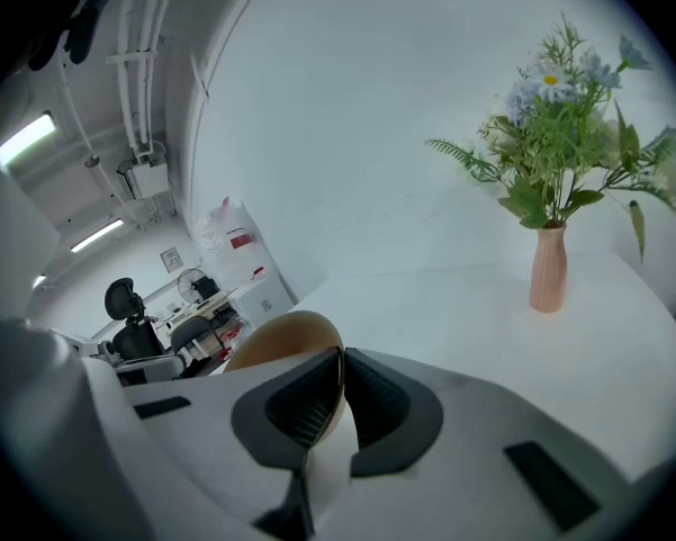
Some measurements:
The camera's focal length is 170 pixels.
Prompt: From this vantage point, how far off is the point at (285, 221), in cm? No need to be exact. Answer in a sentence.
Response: Seen from the camera, the point at (285, 221) lies at a depth of 73 cm.

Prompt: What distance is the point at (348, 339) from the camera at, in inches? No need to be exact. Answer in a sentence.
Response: The point at (348, 339) appears at a camera distance of 13 in.

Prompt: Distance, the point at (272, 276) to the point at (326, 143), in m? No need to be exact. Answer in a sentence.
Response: Going straight from the point at (272, 276) to the point at (326, 143) covers 0.79 m.

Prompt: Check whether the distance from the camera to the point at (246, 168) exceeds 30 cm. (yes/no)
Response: yes

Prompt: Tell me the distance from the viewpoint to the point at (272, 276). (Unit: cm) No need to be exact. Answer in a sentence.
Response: The distance between the lens and the point at (272, 276) is 100 cm.

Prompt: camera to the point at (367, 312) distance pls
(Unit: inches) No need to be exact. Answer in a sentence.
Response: Relative to the camera, the point at (367, 312) sits at a depth of 16 in.

